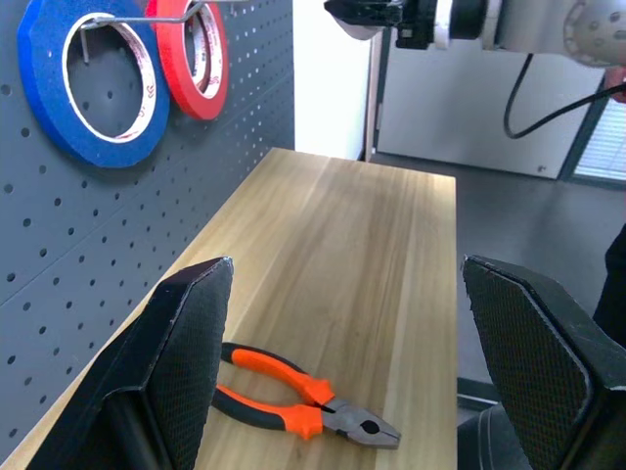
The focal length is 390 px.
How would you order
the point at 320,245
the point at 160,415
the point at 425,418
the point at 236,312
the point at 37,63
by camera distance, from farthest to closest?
the point at 320,245, the point at 236,312, the point at 425,418, the point at 37,63, the point at 160,415

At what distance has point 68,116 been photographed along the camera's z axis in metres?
0.222

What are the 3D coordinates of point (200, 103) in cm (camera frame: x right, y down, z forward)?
(-9.8, -11.9, 34.0)

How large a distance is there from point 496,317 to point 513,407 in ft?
0.060

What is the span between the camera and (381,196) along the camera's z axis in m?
0.538

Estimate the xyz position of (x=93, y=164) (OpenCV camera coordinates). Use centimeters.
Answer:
(-14.1, -4.7, 24.9)

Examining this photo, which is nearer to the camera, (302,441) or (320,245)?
(302,441)

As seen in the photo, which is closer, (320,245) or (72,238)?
(72,238)

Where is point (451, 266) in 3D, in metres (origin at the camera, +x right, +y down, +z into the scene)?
(0.156, 0.033, 0.425)

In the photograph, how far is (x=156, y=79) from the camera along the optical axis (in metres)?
0.294

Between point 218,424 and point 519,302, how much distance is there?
0.859ft

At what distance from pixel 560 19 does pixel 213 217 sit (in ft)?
1.245

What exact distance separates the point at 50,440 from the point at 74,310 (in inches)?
10.23

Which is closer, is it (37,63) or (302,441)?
(37,63)

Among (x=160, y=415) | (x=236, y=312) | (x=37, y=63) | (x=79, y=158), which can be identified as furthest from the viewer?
(x=236, y=312)

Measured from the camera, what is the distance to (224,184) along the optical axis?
0.490 m

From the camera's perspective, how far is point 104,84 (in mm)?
257

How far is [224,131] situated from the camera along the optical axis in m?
0.457

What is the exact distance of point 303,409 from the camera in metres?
0.278

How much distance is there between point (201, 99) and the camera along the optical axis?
1.112 ft

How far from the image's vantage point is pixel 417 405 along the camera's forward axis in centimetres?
29.6

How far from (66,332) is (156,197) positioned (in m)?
0.131

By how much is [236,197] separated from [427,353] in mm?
311
